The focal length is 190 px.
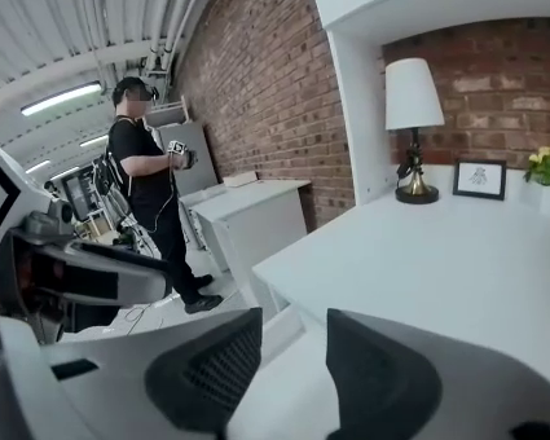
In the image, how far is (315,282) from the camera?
0.982ft

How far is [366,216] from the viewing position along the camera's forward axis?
0.469 meters

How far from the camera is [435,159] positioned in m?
0.534

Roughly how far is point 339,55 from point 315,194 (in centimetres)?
80.8

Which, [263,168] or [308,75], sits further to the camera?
[263,168]

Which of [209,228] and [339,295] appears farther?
[209,228]

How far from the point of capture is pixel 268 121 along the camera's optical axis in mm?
1228

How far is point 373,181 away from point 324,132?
471mm

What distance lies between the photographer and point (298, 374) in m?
0.336

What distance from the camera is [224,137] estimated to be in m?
1.933

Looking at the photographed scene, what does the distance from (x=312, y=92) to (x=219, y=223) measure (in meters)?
0.787

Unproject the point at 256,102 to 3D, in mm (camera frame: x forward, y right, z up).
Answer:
(1250, -139, 822)

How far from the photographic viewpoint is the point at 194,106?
94.20 inches

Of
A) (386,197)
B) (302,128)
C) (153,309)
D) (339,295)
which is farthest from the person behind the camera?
(153,309)

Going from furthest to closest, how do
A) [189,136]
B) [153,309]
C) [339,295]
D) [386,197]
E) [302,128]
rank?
[189,136] > [153,309] > [302,128] > [386,197] > [339,295]

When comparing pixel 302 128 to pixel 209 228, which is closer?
pixel 302 128

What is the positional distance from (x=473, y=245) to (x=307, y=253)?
31.9cm

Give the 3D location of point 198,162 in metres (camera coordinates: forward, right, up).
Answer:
(2.307, -0.954, 0.705)

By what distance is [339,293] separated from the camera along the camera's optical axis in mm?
264

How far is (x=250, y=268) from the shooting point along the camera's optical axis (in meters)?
1.029

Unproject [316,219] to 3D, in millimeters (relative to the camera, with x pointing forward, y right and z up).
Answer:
(1230, 265, 3)

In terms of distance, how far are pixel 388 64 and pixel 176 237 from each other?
1.488 m

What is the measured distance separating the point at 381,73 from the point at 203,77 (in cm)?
205.9
